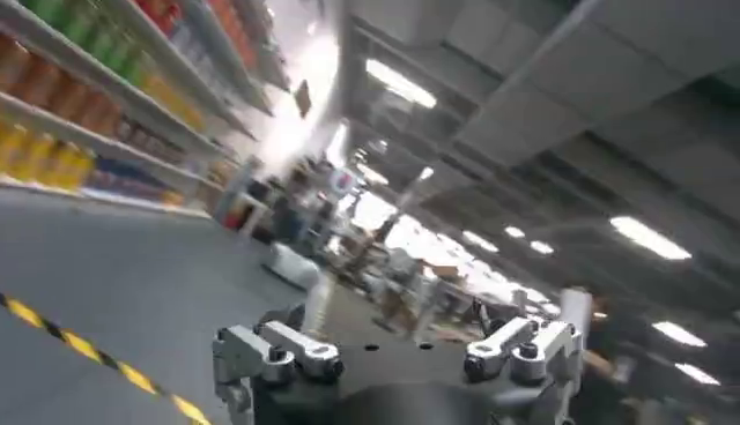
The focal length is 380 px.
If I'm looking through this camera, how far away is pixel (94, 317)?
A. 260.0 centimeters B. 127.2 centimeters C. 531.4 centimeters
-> B
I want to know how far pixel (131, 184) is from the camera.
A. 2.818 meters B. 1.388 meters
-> A
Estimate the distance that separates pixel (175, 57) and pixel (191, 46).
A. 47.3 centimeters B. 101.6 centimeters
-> A
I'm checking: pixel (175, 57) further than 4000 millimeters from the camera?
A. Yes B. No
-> B
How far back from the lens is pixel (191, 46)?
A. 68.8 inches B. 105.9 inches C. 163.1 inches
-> B
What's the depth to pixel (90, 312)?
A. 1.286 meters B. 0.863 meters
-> A
